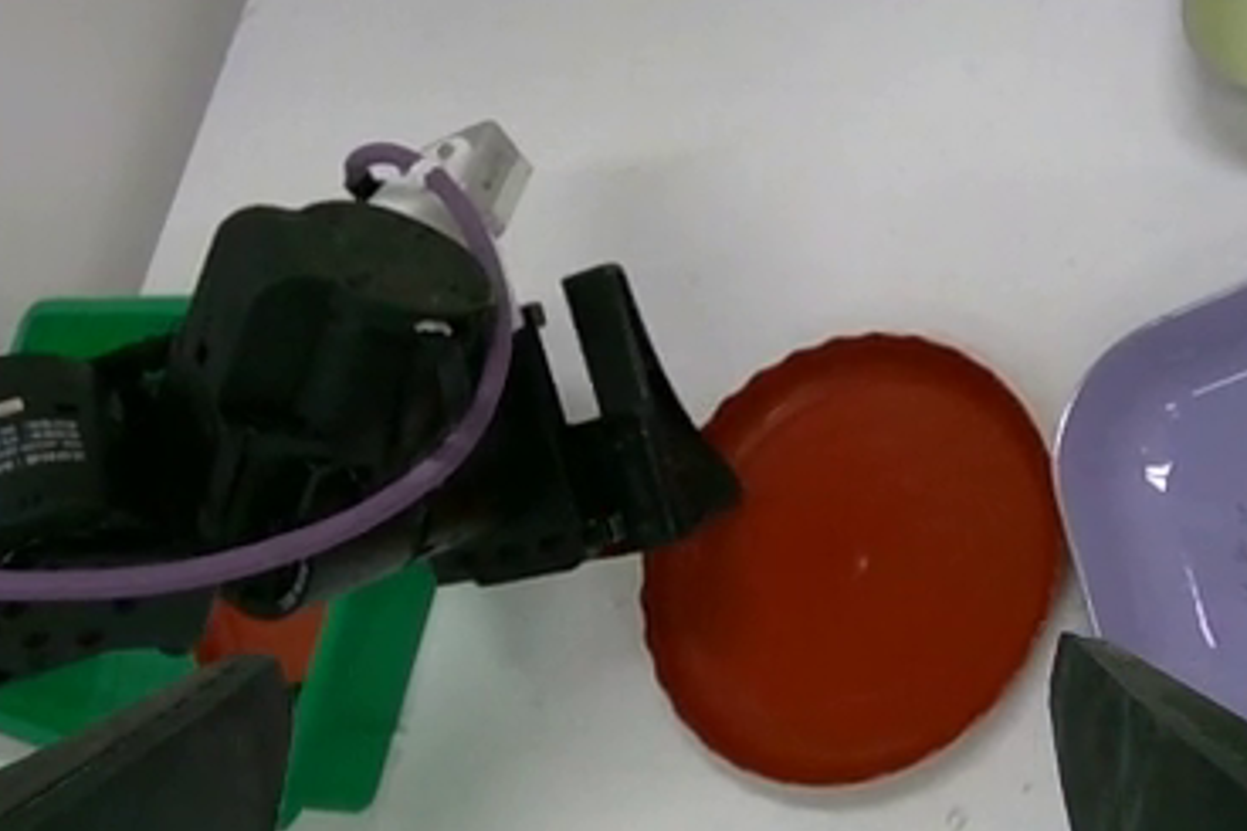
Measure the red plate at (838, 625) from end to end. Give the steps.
Physical size ≈ 17.2 cm
Edge pixels: (764, 774), (953, 349)
Size in the image = √((953 - 764)² + (774 - 349)²) = 465 px
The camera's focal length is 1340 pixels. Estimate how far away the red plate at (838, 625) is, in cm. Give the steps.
Depth = focal length × physical size / size in the image = 1340 × 17.2 / 465 = 49.6 cm
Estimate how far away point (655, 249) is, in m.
0.615
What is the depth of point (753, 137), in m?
0.605
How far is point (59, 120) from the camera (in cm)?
86.3
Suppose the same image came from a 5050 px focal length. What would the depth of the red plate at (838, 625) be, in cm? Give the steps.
Depth = focal length × physical size / size in the image = 5050 × 17.2 / 465 = 186.8 cm
